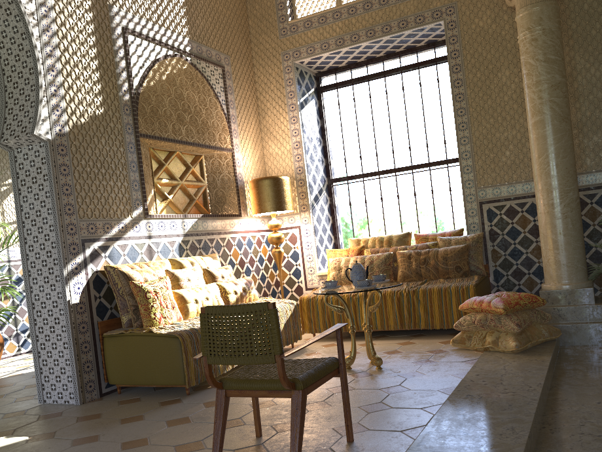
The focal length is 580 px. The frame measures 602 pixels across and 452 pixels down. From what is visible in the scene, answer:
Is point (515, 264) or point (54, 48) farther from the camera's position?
point (515, 264)

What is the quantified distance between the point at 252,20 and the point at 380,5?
2.58 meters

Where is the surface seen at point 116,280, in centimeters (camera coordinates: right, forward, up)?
(-231, 723, -68)

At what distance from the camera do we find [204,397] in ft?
20.9

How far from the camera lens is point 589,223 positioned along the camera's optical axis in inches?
344

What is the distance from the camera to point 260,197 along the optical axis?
1001cm

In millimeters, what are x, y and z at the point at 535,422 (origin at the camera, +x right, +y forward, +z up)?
(1889, 4584, -1578)

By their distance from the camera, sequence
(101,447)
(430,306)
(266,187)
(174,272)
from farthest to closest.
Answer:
(266,187), (430,306), (174,272), (101,447)

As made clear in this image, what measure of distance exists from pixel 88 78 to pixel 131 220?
1887mm

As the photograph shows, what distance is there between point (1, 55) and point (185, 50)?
304cm

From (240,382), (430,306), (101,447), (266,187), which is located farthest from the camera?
(266,187)

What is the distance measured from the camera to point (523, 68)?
8418 mm

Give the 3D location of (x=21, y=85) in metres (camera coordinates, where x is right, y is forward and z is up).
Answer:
(-3.29, 6.94, 1.65)

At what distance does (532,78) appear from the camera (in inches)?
325

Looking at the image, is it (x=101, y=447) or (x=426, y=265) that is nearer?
(x=101, y=447)

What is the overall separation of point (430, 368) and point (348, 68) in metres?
6.84

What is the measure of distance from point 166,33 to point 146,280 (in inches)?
158

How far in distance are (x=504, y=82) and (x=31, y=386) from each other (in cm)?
848

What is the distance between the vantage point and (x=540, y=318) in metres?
7.23

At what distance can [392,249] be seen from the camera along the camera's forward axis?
31.7 feet

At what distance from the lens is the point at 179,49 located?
30.4ft

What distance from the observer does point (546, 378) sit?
222 inches

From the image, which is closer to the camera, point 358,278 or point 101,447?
point 101,447
